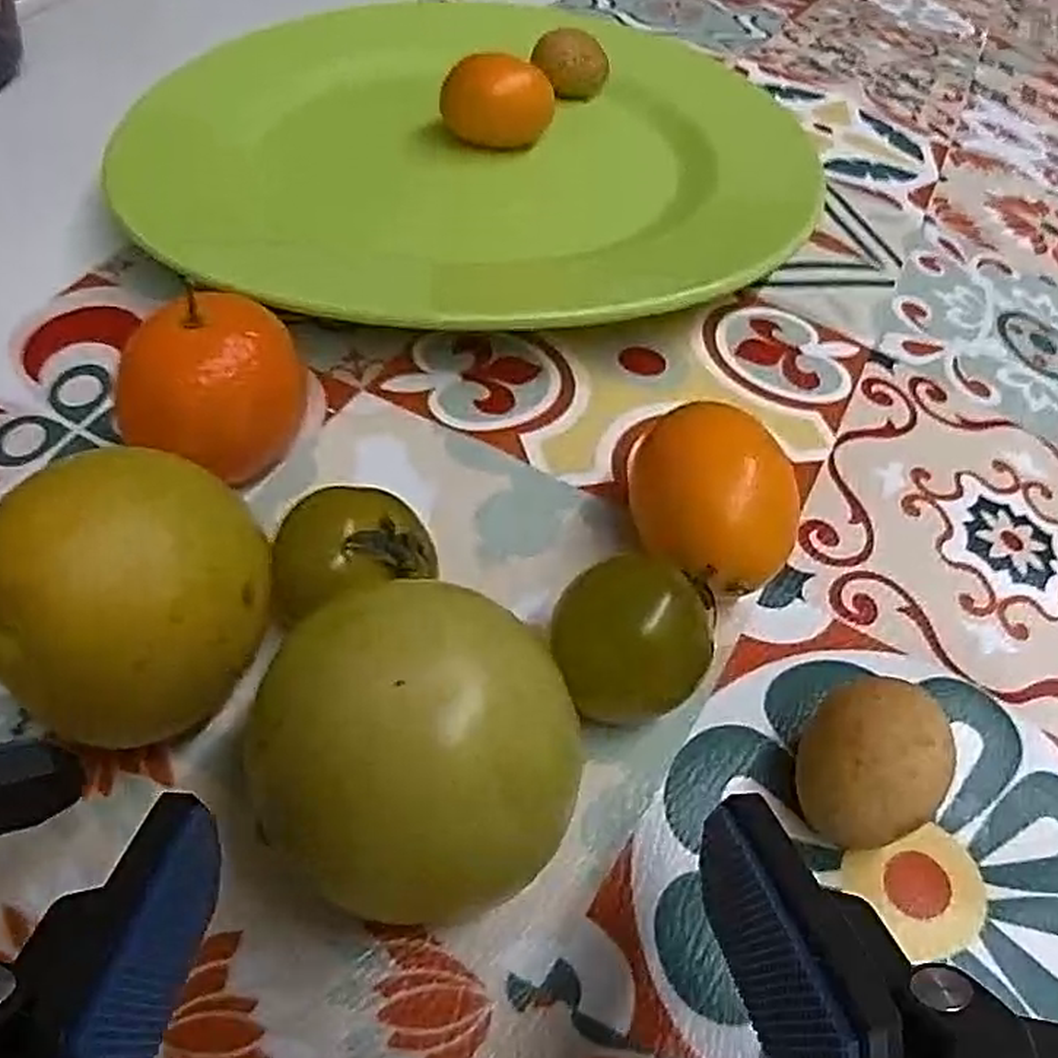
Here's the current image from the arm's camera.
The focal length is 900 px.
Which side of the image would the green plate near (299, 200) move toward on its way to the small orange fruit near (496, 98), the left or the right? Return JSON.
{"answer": "right"}
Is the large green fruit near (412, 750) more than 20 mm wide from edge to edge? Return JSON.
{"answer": true}
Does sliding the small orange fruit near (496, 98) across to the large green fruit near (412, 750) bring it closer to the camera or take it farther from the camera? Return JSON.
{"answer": "closer"}
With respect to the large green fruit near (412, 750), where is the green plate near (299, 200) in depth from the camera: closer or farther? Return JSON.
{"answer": "farther"}
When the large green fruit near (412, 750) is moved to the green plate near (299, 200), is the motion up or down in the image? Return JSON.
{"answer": "up"}
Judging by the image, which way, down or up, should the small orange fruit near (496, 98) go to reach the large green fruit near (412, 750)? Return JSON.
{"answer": "down"}
